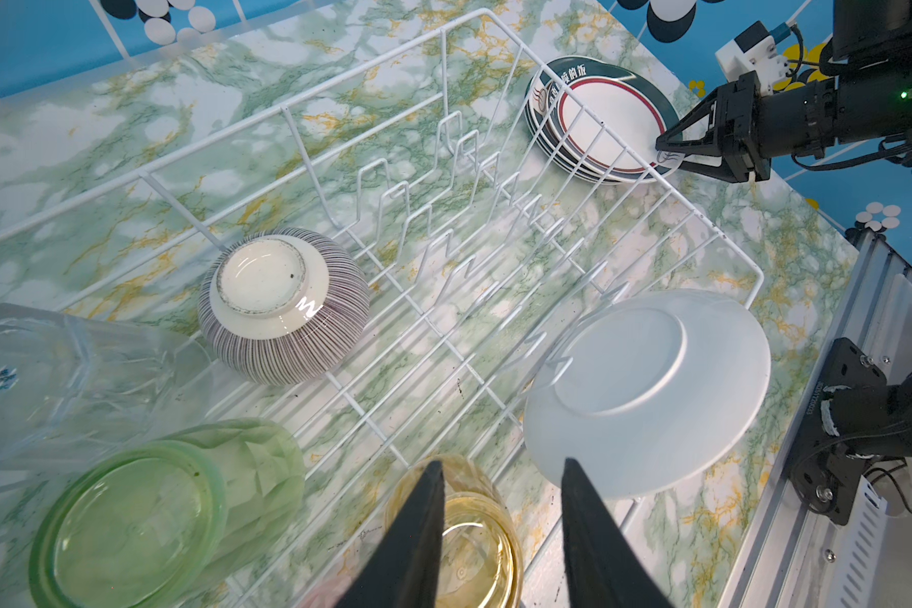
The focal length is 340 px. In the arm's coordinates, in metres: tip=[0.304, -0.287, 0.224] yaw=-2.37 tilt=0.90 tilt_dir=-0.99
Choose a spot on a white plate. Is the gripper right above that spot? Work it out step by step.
White plate: pixel (651, 403)
Where the gripper would land: (437, 454)
Gap right in the image ≈ 0.111 m
Gap up in the image ≈ 0.027 m
Image right, in the arm's axes = (cos(yaw), sin(yaw)) = (cos(-2.37), sin(-2.37)) = (-0.717, -0.697)
Image up, in the arm's axes = (-sin(yaw), cos(yaw)) = (0.697, -0.717)
Move = gap right · image right + gap up · image up = 0.111 · (-0.717, -0.697) + 0.027 · (0.697, -0.717) = (-0.061, -0.097) m
New position = tip + move = (0.304, -0.287) + (-0.061, -0.097) = (0.243, -0.384) m
Distance to move = √((-0.061)² + (-0.097)²) = 0.115 m
Lined up (within 0.02 m)? 0.115 ≥ 0.02, so no
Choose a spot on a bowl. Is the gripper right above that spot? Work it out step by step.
Bowl: pixel (285, 288)
Where the gripper would land: (437, 454)
Gap right in the image ≈ -0.109 m
Gap up in the image ≈ 0.094 m
Image right, in the arm's axes = (cos(yaw), sin(yaw)) = (cos(-2.37), sin(-2.37)) = (-0.717, -0.697)
Image up, in the arm's axes = (-sin(yaw), cos(yaw)) = (0.697, -0.717)
Move = gap right · image right + gap up · image up = -0.109 · (-0.717, -0.697) + 0.094 · (0.697, -0.717) = (0.144, 0.009) m
New position = tip + move = (0.304, -0.287) + (0.144, 0.009) = (0.448, -0.278) m
Distance to move = √(0.144² + 0.009²) = 0.144 m
Lined up (within 0.02 m)? 0.144 ≥ 0.02, so no
